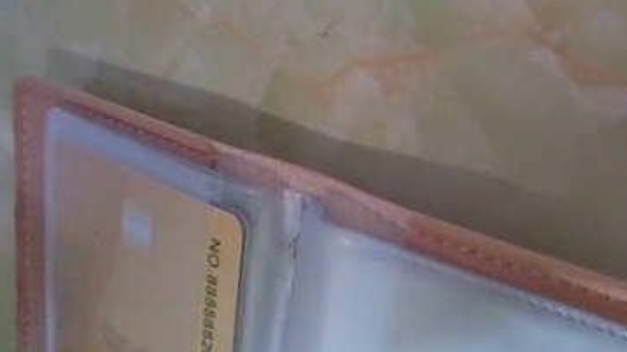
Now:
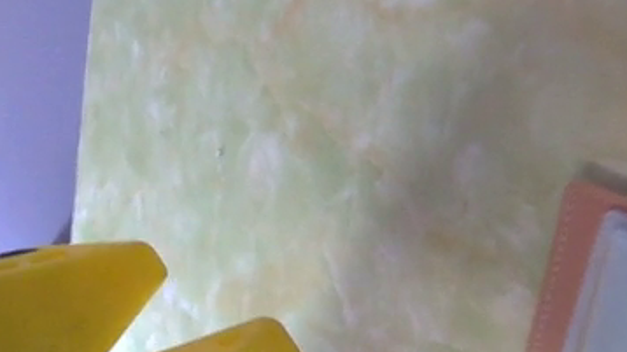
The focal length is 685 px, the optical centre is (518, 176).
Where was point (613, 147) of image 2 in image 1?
[77, 27]
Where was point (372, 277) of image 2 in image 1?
out of view
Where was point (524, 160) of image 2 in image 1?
out of view
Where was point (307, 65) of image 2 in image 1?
out of view
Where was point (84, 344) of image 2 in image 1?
out of view
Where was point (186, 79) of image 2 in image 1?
out of view
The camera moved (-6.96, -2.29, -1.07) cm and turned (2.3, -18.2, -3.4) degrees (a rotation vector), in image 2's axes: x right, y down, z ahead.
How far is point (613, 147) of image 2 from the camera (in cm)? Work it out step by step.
Match in image 1: (77, 27)
Lens distortion: small
With the camera's turn undone = (77, 27) rotated by (-2.3, 18.2, 3.4) degrees = (349, 57)
Shift in x = 349 − 613 = -264 px
Pixels from centre = 349 − 518 = -169 px
Depth = (focal length × move right − pixels from centre × move ahead) ÷ shift = (685 × (-6.96) − (-169) × (-1.07)) ÷ (-264) = (-4767.6 − 180.83) ÷ (-264) = -4948.43 ÷ (-264) = 18.7 cm
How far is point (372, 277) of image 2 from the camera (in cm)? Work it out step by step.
Match in image 1: out of view, so can't triangulate
Depth ≈ 25.1 cm
